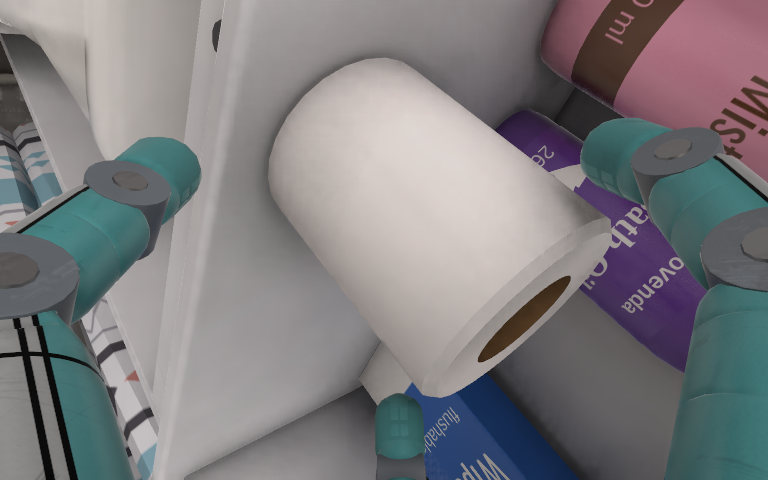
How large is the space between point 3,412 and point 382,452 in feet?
0.411

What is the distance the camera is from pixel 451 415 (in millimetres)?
331

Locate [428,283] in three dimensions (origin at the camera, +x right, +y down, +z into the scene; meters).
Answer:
(0.012, 0.012, 0.118)

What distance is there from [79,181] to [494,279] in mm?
542

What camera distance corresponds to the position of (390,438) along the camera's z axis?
15.6cm

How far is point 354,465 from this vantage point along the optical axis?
14.69 inches

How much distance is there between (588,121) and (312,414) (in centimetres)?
32.0

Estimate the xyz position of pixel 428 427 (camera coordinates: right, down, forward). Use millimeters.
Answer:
(35, 149, 352)

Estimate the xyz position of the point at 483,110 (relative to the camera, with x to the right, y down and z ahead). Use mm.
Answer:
(52, -68, 233)

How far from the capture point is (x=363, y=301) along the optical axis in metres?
0.139

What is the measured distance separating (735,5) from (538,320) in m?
0.140

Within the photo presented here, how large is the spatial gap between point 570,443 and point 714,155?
29.7cm

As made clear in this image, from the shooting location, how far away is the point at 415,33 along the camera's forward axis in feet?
0.551

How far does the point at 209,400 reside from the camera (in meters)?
0.266

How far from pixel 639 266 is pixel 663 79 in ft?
0.266

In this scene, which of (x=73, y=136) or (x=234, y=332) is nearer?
(x=234, y=332)

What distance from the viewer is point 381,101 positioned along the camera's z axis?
0.470 feet

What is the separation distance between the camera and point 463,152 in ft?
0.426

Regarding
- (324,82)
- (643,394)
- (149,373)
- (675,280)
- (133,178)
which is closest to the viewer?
(133,178)

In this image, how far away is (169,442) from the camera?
0.893ft

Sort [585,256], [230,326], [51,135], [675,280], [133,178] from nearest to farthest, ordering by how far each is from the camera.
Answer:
[133,178], [585,256], [675,280], [230,326], [51,135]

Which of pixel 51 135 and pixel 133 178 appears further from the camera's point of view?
pixel 51 135

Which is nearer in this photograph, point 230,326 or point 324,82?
point 324,82
